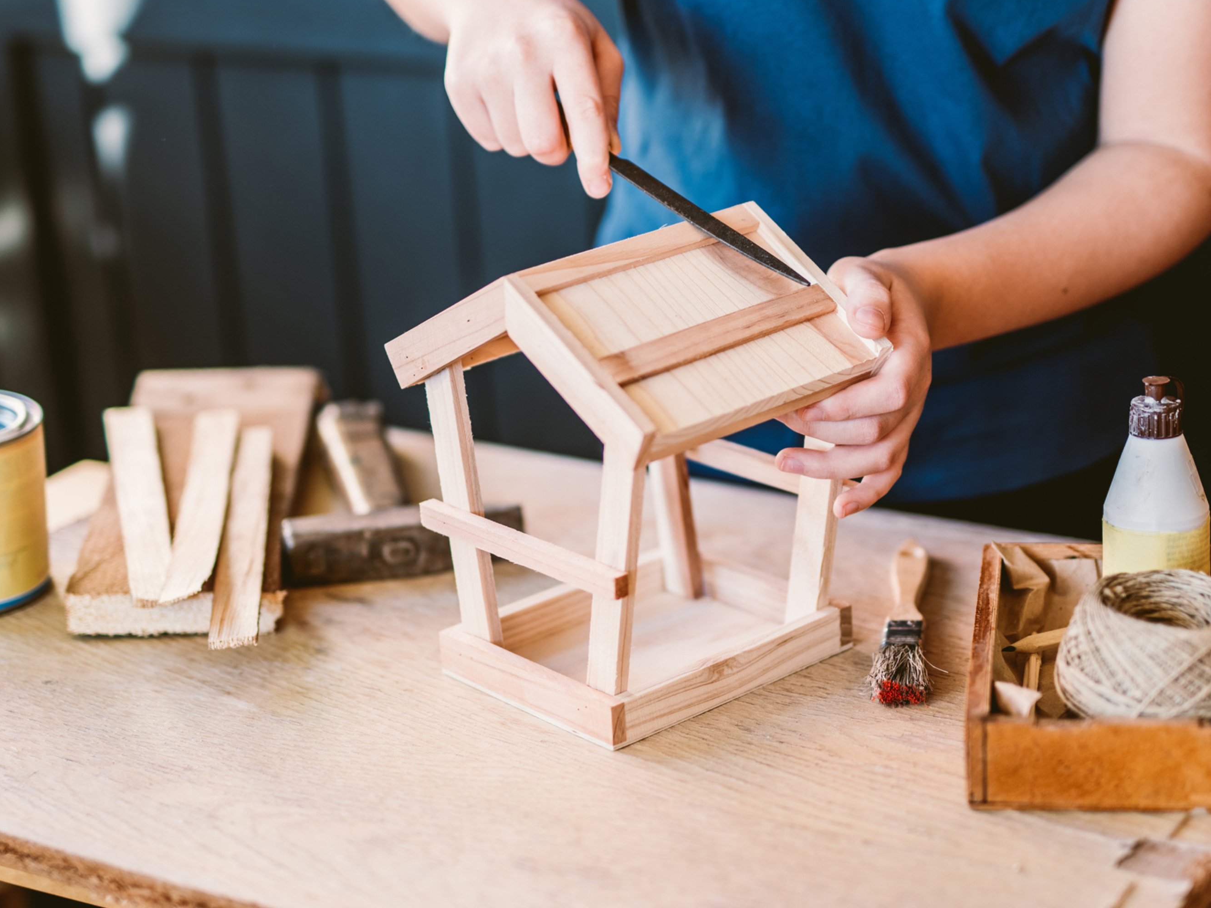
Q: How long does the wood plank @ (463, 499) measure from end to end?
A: 14.6 cm
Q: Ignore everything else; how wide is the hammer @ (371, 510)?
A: 11.3 cm
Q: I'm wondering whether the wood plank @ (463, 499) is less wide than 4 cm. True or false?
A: true
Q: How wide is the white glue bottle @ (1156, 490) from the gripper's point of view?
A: 4.8 cm
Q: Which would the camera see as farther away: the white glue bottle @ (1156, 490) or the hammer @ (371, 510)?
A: the hammer
